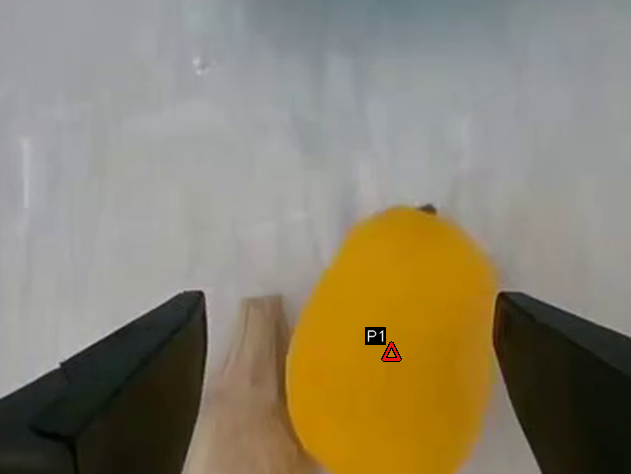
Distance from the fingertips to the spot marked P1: 0.02 m.
